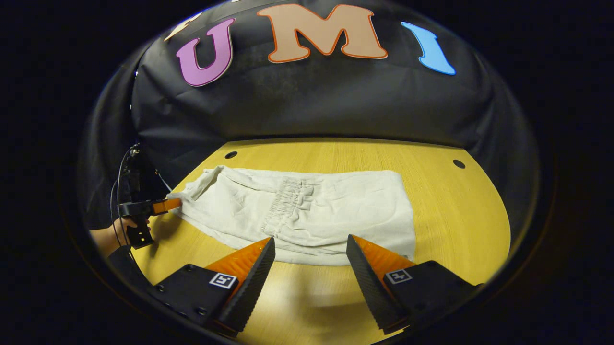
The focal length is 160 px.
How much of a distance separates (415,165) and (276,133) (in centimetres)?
48.4

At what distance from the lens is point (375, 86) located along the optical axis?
352 millimetres

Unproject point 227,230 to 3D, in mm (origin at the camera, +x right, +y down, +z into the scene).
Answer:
(-157, 121, 255)

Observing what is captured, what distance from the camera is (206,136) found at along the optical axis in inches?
21.57

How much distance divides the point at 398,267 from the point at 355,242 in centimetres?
5.7

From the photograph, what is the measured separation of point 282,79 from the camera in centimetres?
36.7

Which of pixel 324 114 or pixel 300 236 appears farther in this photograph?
pixel 324 114

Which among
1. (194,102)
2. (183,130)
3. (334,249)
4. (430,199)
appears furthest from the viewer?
(183,130)

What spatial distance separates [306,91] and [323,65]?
0.361ft

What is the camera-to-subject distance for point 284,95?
0.412m

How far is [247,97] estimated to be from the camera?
41.0cm

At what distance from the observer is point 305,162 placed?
1.480 feet

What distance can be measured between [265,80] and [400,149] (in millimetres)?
500

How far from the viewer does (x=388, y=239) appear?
7.64 inches

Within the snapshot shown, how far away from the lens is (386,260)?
0.292 ft

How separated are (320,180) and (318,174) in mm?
28

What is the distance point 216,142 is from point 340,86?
562 millimetres

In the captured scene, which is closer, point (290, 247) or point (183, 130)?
point (290, 247)

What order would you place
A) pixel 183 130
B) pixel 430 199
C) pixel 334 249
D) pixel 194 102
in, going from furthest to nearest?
pixel 183 130, pixel 194 102, pixel 430 199, pixel 334 249

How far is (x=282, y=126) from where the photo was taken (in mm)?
507

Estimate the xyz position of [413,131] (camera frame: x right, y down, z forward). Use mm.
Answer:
(372, -179, 424)

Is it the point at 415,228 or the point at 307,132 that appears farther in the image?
the point at 307,132

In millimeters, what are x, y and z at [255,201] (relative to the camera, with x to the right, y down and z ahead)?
(-110, 62, 309)
